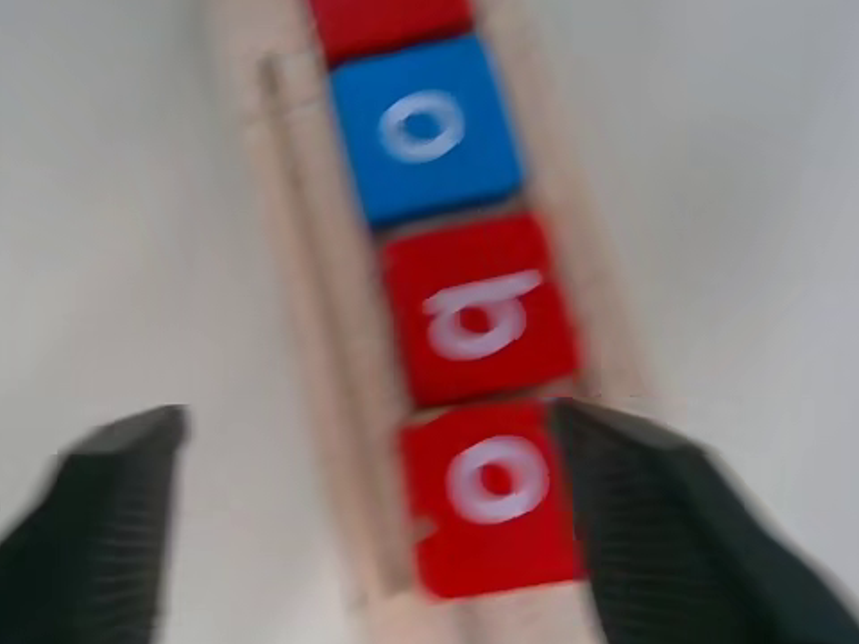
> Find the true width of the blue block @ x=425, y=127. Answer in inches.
1.1 in.
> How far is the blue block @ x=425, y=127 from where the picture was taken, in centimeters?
12.6 cm.
